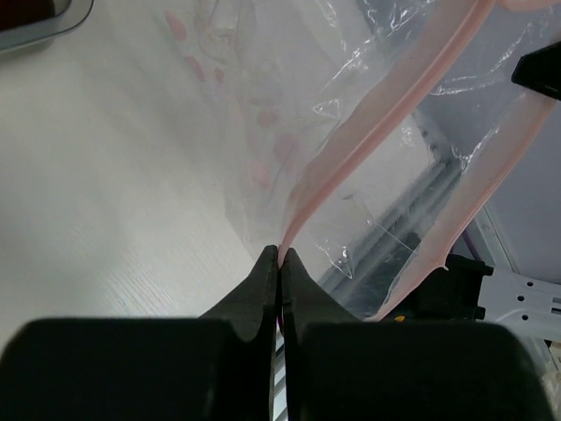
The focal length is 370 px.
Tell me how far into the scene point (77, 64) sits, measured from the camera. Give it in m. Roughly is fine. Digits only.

0.34

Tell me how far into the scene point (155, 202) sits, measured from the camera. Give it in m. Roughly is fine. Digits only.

0.37

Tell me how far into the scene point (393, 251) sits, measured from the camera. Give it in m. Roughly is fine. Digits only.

0.53

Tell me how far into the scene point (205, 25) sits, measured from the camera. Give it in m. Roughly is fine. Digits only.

0.41

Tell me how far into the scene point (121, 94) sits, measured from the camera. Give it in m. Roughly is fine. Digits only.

0.36

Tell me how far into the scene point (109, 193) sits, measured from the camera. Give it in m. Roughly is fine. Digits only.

0.34

